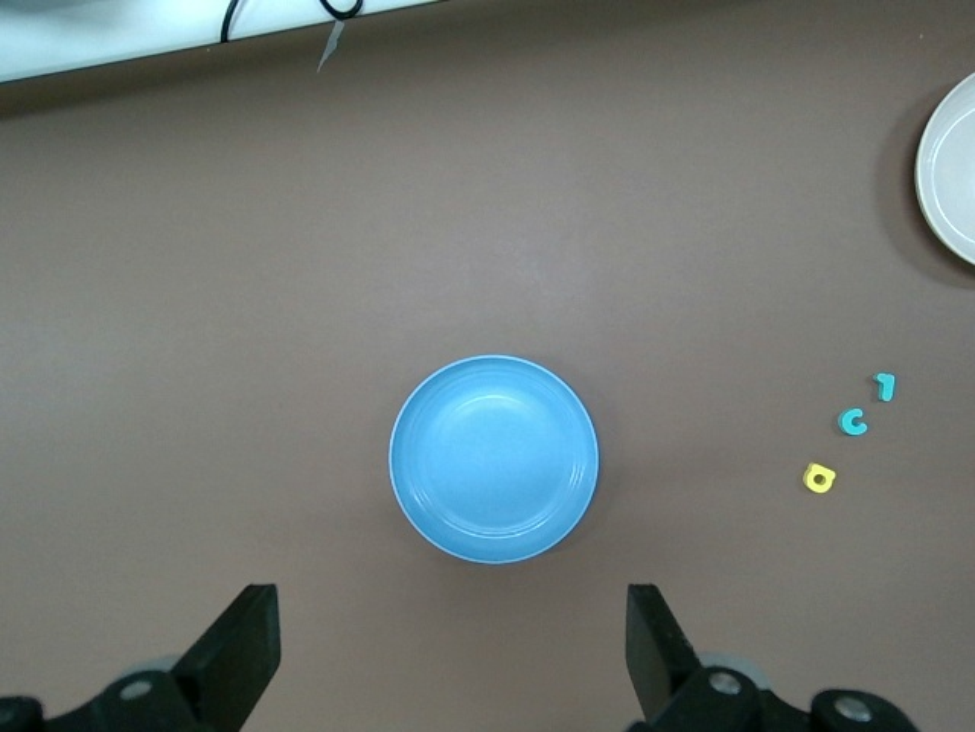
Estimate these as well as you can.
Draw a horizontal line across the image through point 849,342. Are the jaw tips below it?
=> yes
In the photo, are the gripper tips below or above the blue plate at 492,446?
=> below
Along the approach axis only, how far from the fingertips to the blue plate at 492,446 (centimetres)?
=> 40.5
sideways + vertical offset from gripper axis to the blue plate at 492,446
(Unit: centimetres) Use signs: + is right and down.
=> 1.0, 4.4
